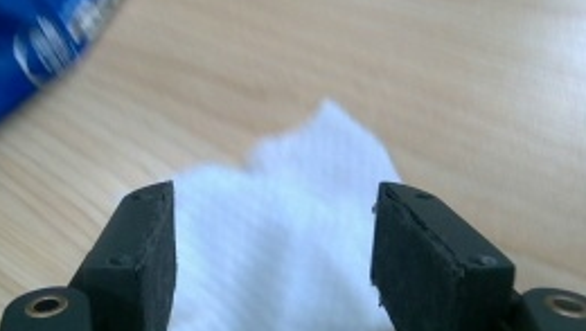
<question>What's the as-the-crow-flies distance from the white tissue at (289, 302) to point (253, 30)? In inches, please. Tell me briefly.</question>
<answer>I get 4.6 in.</answer>
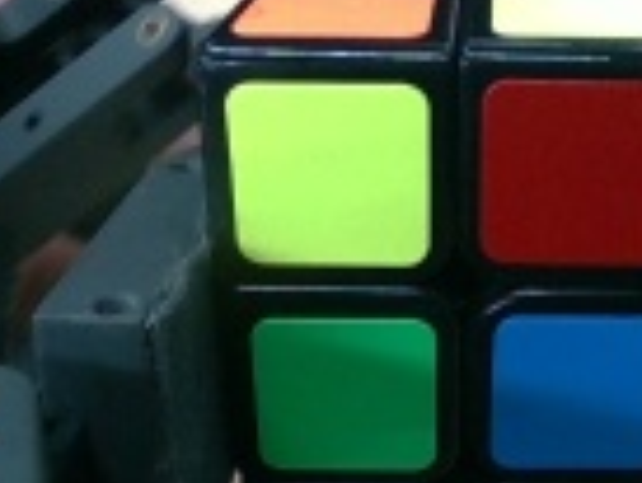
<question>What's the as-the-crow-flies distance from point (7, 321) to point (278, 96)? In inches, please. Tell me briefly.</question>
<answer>I get 4.4 in.</answer>
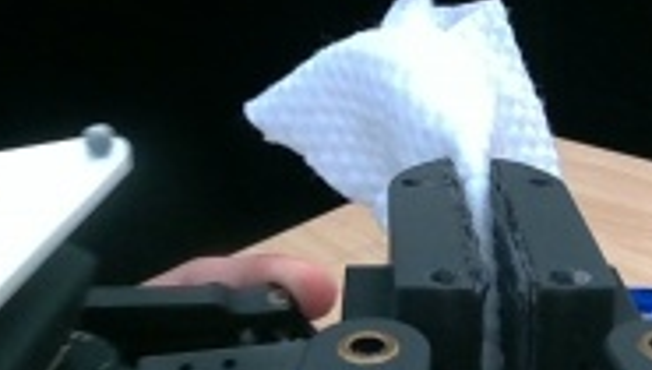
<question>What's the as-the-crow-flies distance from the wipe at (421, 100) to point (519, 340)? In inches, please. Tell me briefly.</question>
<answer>I get 1.9 in.</answer>
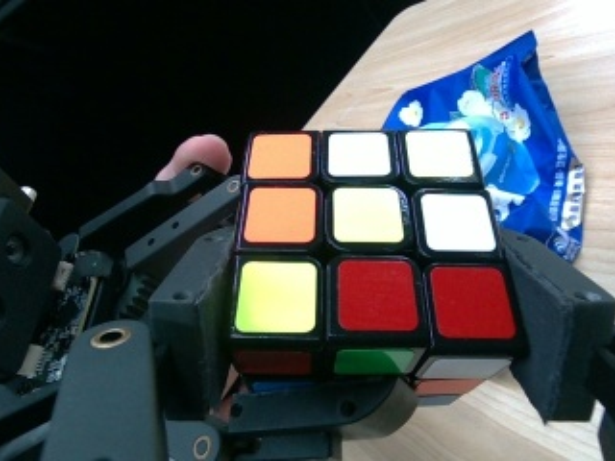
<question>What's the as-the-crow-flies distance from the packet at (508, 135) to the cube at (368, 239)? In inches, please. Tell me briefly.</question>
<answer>I get 8.4 in.</answer>
